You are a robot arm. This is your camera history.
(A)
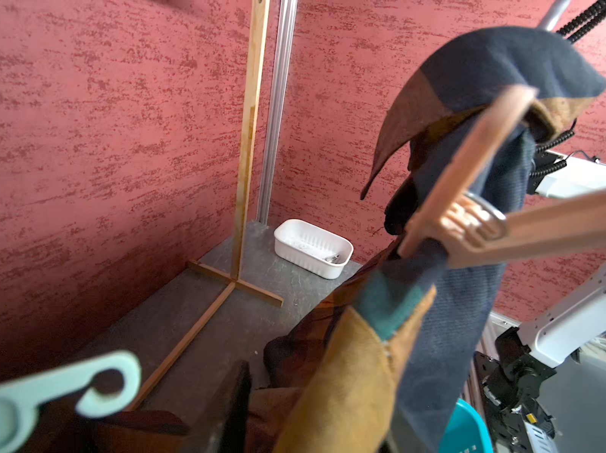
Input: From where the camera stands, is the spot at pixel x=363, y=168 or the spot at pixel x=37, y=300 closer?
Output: the spot at pixel x=37, y=300
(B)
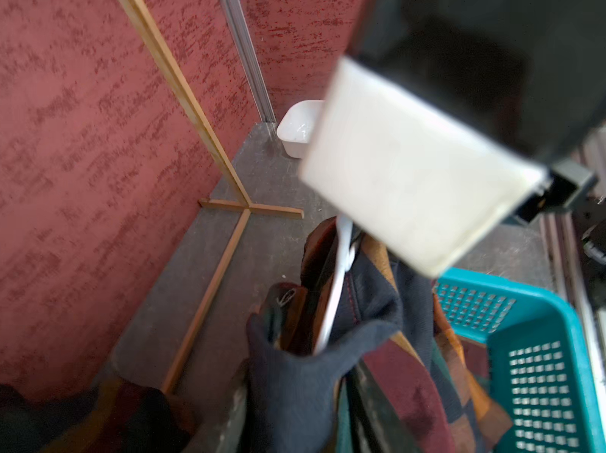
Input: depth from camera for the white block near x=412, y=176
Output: 3.6 cm
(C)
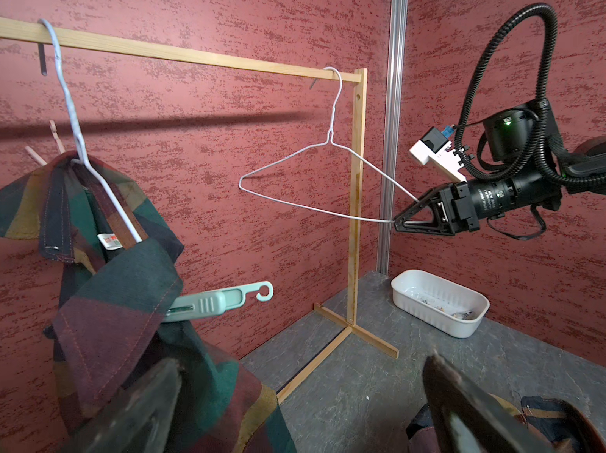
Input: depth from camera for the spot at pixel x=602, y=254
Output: 58.2 cm
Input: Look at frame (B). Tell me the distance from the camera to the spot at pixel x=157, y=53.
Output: 32.9 cm
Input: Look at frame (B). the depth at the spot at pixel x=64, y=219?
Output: 39.0 cm
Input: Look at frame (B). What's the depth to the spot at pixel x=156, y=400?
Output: 35.0 cm
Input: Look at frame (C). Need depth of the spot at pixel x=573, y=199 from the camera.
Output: 59.6 cm
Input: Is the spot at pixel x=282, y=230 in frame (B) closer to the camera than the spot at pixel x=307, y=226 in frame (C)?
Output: yes
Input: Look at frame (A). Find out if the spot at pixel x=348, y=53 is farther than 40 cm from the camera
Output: yes
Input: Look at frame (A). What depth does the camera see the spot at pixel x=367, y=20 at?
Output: 66.4 cm
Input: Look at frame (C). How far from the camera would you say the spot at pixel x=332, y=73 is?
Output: 43.1 cm
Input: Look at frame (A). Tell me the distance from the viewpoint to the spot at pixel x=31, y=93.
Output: 29.5 cm
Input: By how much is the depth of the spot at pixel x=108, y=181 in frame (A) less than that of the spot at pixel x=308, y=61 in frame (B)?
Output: 25.1 cm
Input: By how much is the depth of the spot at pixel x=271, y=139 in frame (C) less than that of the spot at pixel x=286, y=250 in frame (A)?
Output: 21.4 cm
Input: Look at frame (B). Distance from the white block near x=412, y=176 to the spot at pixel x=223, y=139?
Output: 72.6 cm
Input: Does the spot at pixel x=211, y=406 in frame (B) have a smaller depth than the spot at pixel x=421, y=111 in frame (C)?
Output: yes
